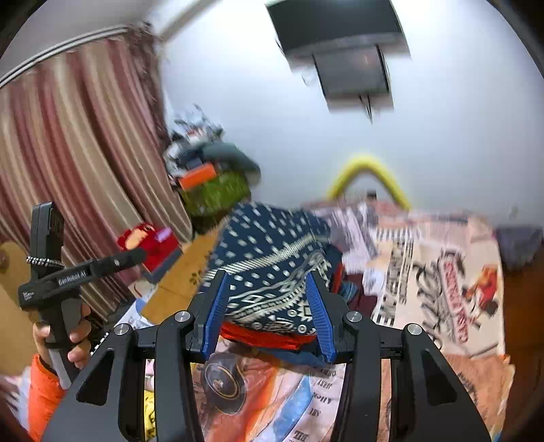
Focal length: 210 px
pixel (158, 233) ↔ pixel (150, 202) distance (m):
0.6
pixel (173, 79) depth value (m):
1.5
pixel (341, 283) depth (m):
0.3
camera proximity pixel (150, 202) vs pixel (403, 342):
pixel (403, 342)
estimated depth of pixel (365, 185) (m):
1.3
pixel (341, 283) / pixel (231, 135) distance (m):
1.6
